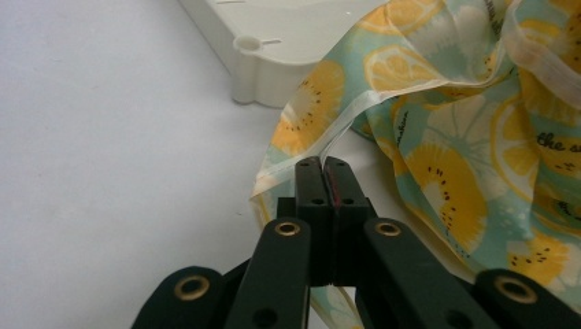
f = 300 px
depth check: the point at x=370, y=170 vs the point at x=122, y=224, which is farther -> point at x=370, y=170
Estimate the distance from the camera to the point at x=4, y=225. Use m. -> 0.120
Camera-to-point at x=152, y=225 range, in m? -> 0.132
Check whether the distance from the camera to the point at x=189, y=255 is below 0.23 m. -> yes
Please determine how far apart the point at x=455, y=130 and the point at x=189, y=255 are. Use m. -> 0.128
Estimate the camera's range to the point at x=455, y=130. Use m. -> 0.130
